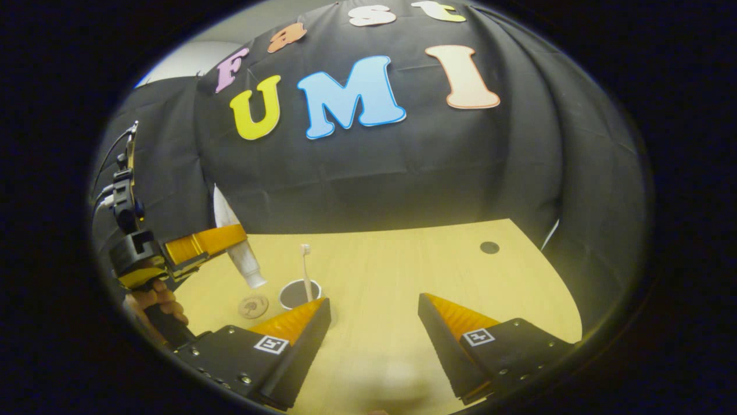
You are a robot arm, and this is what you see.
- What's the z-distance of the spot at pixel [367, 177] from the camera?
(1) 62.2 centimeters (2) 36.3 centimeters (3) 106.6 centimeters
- (1)
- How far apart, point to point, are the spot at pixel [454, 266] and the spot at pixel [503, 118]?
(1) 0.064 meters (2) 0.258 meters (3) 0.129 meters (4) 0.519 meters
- (4)
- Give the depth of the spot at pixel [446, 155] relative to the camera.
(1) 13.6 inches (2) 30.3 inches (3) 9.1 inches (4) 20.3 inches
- (4)
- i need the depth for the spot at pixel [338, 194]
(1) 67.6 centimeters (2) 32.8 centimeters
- (1)
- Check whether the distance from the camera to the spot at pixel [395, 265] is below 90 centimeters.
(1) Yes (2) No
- (1)
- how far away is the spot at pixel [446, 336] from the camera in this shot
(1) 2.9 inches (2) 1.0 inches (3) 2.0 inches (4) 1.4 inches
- (1)
